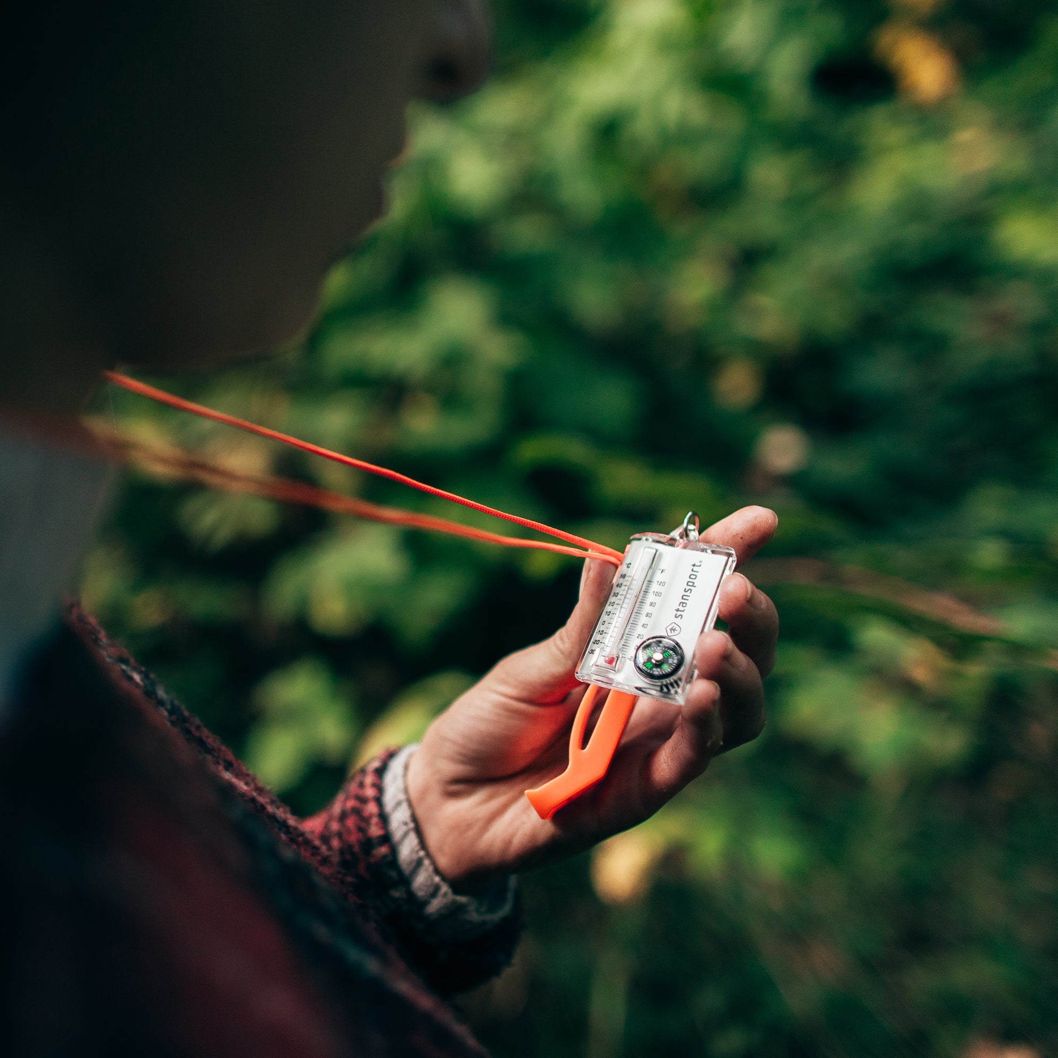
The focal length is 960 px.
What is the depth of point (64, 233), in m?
0.175
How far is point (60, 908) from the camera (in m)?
0.176
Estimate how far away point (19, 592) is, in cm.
19.5
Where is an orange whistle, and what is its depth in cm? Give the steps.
Location: (584, 754)
Edges: (541, 817), (624, 690)
Span in the image = √((624 - 541)² + (817 - 690)²) = 152 px
True span ≈ 4.5 cm
Distance = focal length · true span / span in the image = 960 · 4.5 / 152 = 28.4 cm
